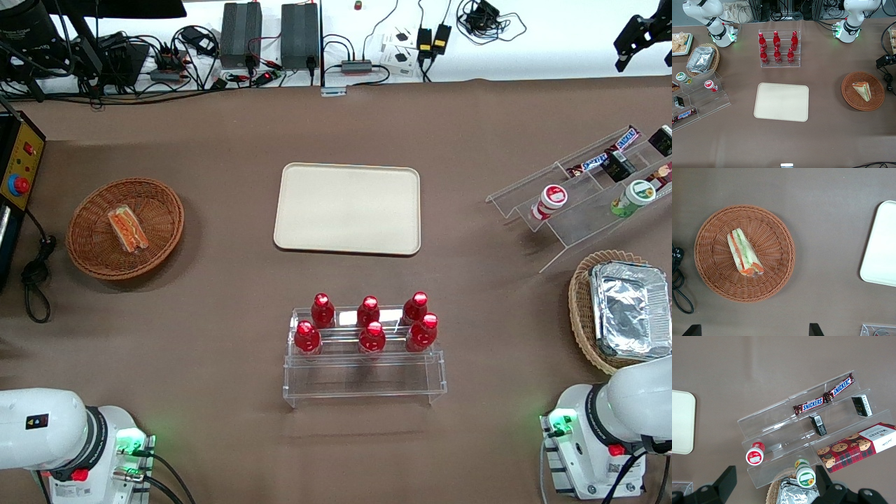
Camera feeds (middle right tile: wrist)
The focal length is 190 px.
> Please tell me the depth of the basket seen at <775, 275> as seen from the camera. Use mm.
The basket seen at <775, 275> sits about 587mm away.
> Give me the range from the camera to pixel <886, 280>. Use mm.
About 626mm.
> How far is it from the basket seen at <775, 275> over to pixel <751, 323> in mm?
Looks like 204mm.
